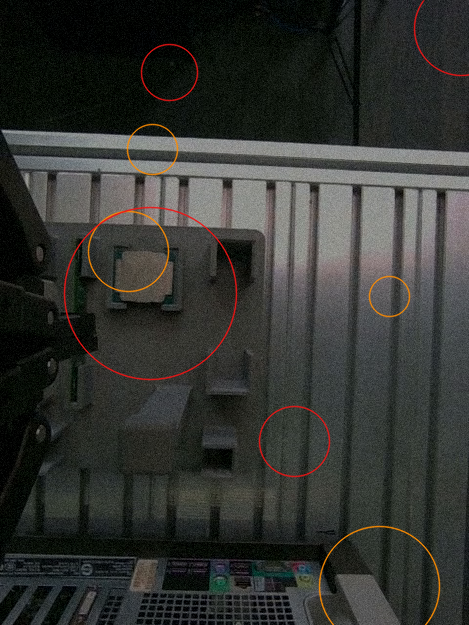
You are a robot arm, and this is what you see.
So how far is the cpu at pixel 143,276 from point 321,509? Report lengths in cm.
The distance is about 26.6 centimeters.
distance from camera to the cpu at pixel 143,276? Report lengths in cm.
Somewhere near 32.9 centimeters.
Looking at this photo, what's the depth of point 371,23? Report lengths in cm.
About 123.8 centimeters from the camera.
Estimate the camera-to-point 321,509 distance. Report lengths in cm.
Close to 35.6 centimeters.
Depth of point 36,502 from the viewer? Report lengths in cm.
Maybe 35.0 centimeters.
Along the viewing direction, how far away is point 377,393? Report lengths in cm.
That's 35.8 centimeters.
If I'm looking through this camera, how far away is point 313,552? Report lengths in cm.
33.7 centimeters.
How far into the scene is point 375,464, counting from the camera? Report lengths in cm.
Estimated at 35.7 centimeters.
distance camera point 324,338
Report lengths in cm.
Depth: 35.6 centimeters.
